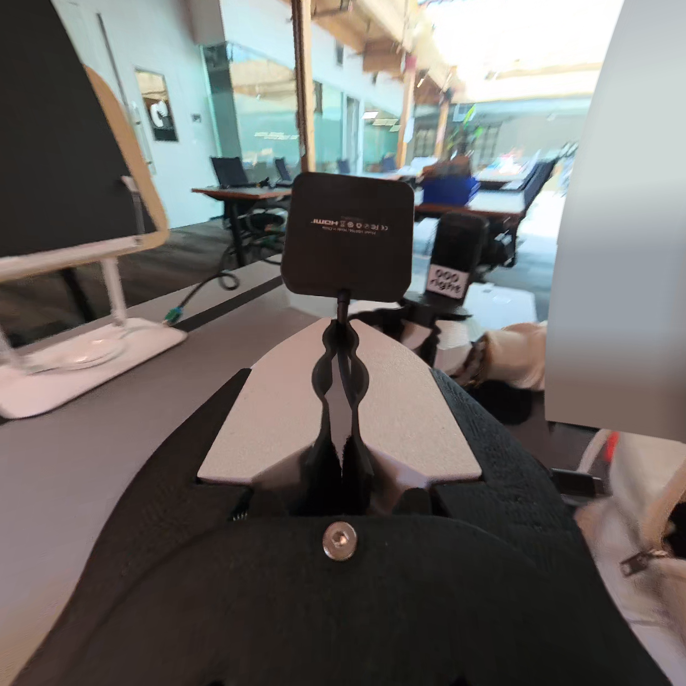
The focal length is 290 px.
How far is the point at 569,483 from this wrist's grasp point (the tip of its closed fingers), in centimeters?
28.7

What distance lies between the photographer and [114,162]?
0.406 m

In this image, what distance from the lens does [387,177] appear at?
15.344ft

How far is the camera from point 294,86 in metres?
4.874

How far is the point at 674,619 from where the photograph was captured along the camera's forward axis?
17.6 cm

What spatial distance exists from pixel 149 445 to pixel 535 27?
689.2 centimetres

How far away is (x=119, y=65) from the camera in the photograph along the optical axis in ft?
11.835

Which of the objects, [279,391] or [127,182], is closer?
[279,391]

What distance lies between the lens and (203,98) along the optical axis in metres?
4.656

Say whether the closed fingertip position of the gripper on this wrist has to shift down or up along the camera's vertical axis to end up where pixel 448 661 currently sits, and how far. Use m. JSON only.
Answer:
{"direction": "down", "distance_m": 0.051}

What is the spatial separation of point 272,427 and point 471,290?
29.38 inches

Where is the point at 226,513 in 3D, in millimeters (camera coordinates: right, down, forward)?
(-23, 34, 57)

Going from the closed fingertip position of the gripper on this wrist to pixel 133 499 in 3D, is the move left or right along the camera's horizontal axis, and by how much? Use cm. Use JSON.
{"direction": "left", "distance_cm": 4.3}

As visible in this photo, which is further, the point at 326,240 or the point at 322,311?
the point at 322,311

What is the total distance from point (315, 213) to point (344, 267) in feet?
0.097

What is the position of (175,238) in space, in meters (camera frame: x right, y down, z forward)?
(-2.424, -1.513, 4.167)

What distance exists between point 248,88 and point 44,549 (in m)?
6.309

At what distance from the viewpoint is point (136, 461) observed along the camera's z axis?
292 millimetres

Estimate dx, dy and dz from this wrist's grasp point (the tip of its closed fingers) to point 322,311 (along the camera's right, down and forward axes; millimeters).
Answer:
(-42, -55, 437)

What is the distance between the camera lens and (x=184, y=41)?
13.740 feet

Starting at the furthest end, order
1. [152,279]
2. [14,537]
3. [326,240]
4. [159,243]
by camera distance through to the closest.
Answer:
[152,279]
[159,243]
[14,537]
[326,240]

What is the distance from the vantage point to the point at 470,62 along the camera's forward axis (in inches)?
189.91

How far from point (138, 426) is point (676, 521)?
0.473m

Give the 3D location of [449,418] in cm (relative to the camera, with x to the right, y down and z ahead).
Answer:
(2.8, 2.0, 7.7)

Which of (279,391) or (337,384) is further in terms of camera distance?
(337,384)

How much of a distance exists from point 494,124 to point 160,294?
5.943 metres

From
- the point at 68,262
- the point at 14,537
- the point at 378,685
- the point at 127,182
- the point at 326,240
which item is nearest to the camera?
the point at 378,685
